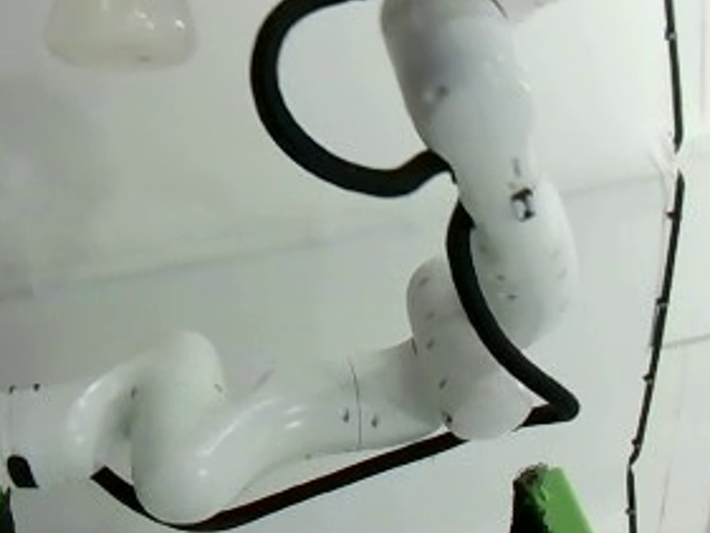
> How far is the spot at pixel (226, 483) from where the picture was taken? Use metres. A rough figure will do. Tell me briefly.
The camera is 1.0 meters from the spot at pixel (226, 483).
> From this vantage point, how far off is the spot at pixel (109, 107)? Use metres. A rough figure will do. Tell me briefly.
I'd estimate 1.8 meters.
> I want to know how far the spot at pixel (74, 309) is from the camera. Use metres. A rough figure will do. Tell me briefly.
I'd estimate 2.0 meters.
